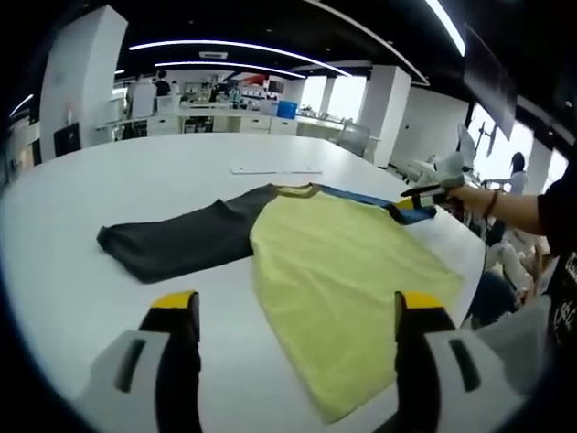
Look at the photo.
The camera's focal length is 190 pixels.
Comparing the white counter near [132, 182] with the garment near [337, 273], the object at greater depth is the white counter.
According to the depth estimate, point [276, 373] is 0.140 meters from the camera.
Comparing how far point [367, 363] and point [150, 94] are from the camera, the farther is point [150, 94].
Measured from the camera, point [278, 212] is 0.373 meters away.
